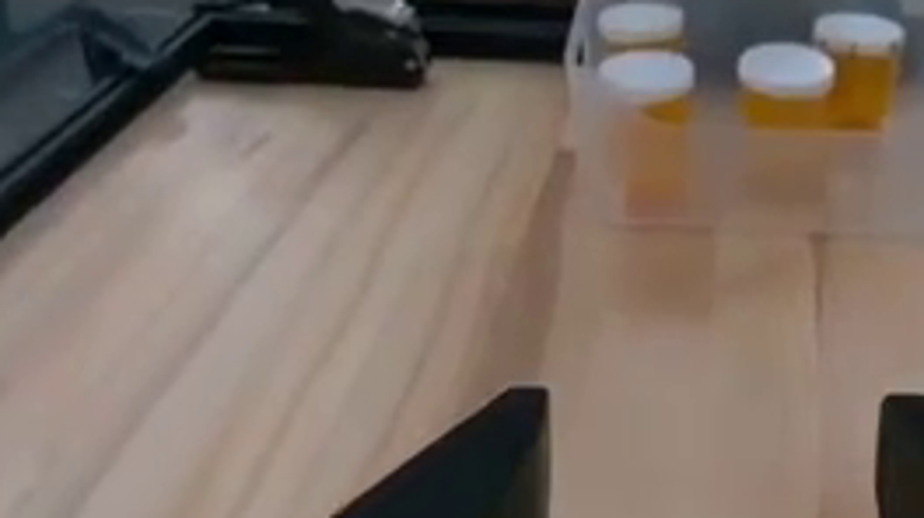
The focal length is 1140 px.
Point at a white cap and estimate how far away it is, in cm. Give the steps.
Pixel: (782, 68)
Endpoints: (740, 70), (834, 70)
Apparent span = 834 − 740 = 94 px
Actual span ≈ 4.5 cm
Depth = focal length × actual span ÷ apparent span = 1140 × 4.5 ÷ 94 = 54.6 cm
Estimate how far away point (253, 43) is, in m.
0.72
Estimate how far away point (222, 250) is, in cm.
52.7
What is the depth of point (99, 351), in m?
0.46
